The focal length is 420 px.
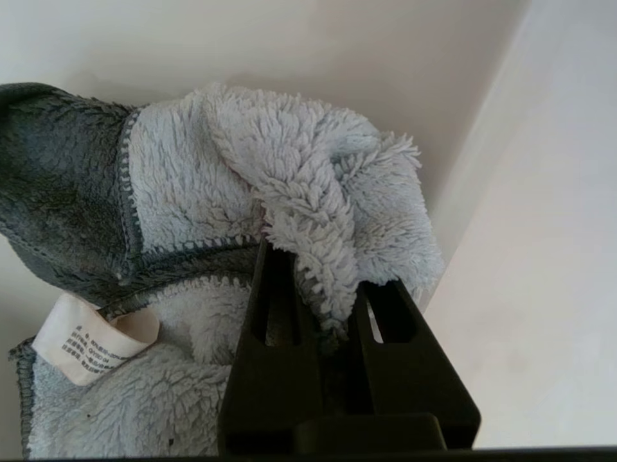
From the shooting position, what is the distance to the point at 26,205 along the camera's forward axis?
10.9cm

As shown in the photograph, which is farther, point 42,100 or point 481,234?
point 481,234

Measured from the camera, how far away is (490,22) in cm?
14.8

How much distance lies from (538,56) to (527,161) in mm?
42

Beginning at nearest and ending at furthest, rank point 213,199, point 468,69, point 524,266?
1. point 213,199
2. point 468,69
3. point 524,266

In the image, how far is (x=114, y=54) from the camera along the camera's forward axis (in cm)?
14.0

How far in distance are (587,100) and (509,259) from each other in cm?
7.5

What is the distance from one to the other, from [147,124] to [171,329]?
0.187 feet

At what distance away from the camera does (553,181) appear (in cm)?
18.8

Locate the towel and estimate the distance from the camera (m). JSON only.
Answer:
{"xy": [195, 173], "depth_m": 0.110}

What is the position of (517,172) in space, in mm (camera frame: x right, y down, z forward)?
(89, -25, 180)

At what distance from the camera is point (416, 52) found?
5.73 inches

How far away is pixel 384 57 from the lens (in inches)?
5.65

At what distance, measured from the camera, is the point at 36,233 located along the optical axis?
0.110m

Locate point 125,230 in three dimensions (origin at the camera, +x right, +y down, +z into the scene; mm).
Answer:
(-51, 0, 112)

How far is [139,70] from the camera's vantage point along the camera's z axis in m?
0.140
